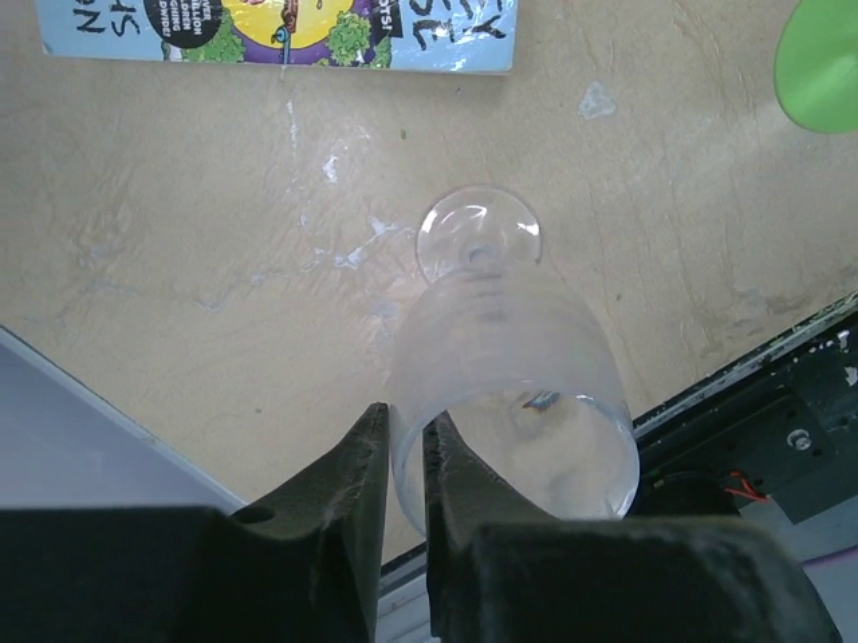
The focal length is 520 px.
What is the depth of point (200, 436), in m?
0.350
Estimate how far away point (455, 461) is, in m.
0.097
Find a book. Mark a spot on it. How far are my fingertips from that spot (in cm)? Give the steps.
Where the fingertips would meet: pixel (406, 413), depth ≈ 14.8 cm
Book: pixel (463, 36), depth ≈ 21.3 cm
Forward = object depth − fingertip depth = 21.3 − 14.8 = 6.5 cm
Right of the fingertips ≈ 1.9 cm
Down from the fingertips ≈ -14.4 cm
Straight-line distance = √(forward² + right² + down²) = √(6.5² + 1.9² + (-14.4)²) = 15.9 cm
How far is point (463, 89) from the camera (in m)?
0.248
